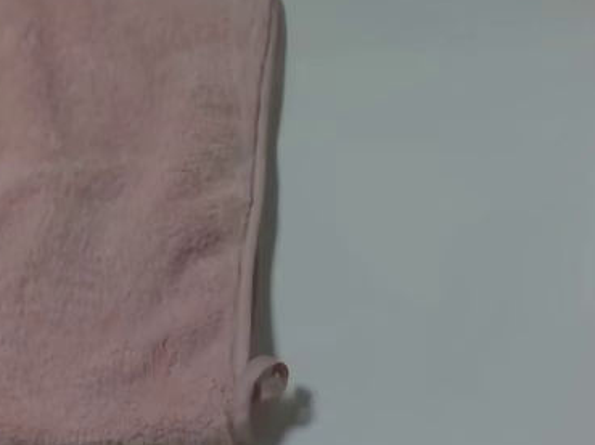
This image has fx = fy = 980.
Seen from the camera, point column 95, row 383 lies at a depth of 0.413 m.
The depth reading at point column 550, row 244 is 0.462 m.
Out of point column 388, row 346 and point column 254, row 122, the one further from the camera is point column 254, row 122.
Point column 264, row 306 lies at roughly 0.447 m from the camera.
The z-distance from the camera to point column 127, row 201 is 0.478 m.
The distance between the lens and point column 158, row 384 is 0.410 m.
